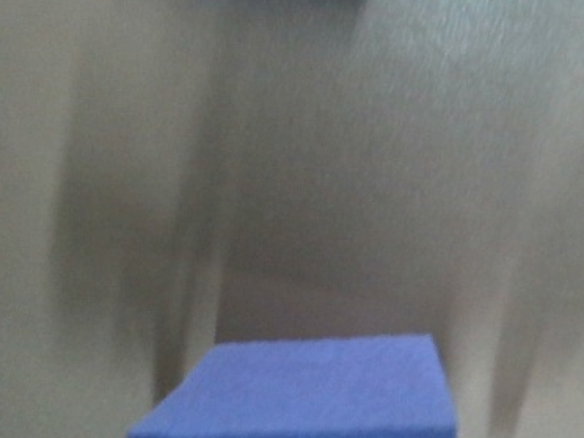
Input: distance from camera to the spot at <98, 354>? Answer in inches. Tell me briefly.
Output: 6.8 inches.
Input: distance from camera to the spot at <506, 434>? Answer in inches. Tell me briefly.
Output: 6.3 inches.
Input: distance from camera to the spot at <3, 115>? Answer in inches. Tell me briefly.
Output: 6.7 inches.
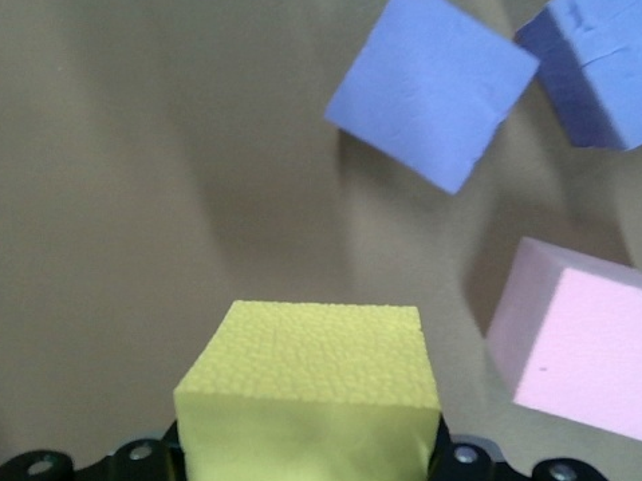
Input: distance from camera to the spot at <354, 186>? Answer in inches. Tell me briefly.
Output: 10.2 inches.
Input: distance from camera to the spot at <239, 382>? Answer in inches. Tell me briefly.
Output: 4.7 inches.
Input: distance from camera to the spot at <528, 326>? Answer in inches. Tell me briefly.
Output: 8.4 inches.
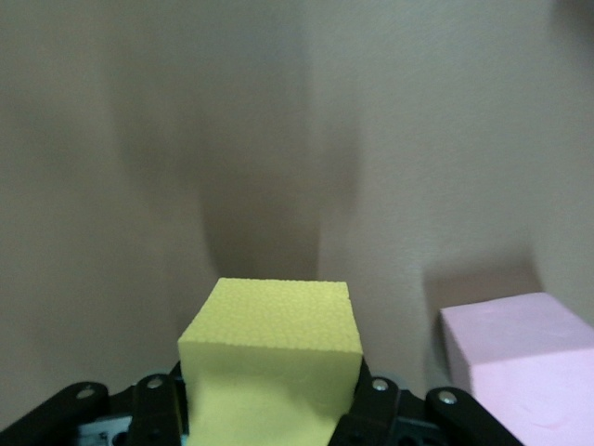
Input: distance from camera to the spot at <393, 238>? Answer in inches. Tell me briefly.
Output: 8.7 inches.
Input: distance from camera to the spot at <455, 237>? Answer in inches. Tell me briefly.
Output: 8.5 inches.
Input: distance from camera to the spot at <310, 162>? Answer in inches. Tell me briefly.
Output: 8.5 inches.
